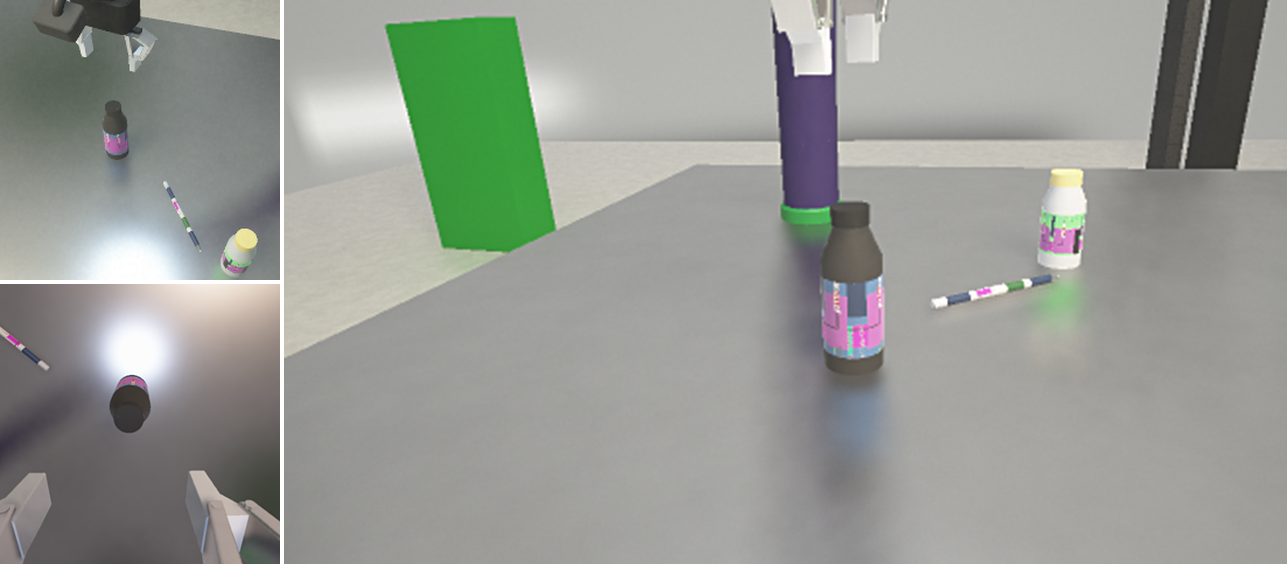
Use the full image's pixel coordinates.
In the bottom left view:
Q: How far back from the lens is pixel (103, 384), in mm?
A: approximately 331 mm
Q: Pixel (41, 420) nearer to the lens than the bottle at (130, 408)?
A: no
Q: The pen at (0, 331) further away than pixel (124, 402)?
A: yes
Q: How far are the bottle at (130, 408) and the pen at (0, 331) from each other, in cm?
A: approximately 22.7 cm
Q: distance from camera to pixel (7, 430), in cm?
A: approximately 35.8 cm
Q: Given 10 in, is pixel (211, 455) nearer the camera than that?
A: no
